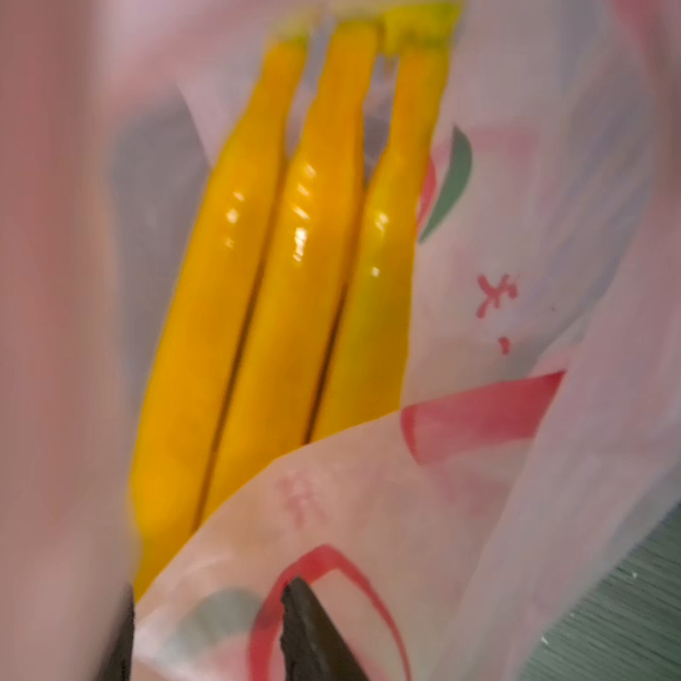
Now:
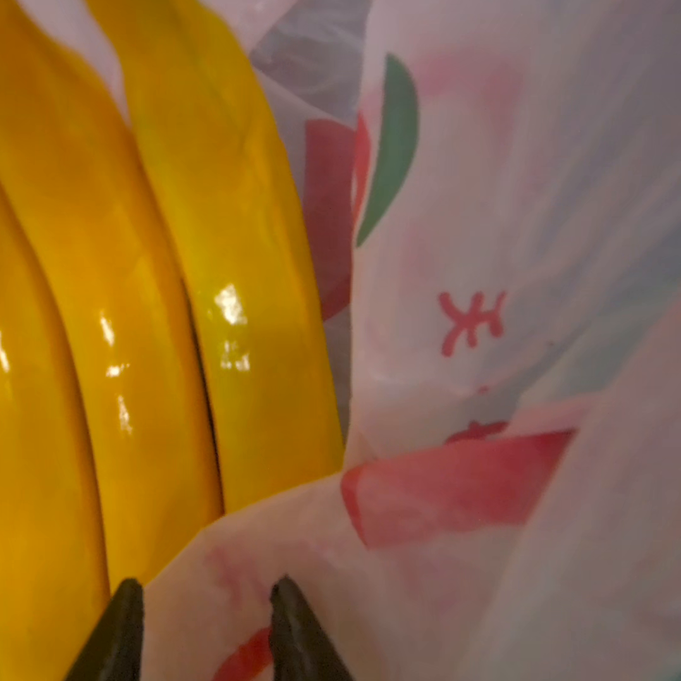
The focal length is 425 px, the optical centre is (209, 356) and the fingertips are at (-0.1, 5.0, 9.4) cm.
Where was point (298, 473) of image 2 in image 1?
[371, 405]
